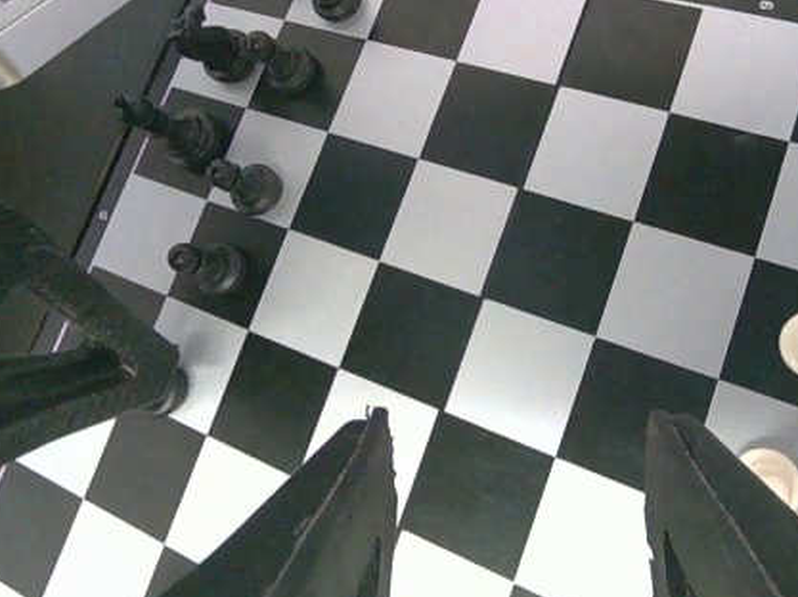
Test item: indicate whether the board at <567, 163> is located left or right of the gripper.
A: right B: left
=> A
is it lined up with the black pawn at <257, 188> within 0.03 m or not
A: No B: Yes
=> A
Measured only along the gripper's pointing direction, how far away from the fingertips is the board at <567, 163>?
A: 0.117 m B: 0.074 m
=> A
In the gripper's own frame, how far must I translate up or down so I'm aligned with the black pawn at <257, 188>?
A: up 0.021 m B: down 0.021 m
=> B
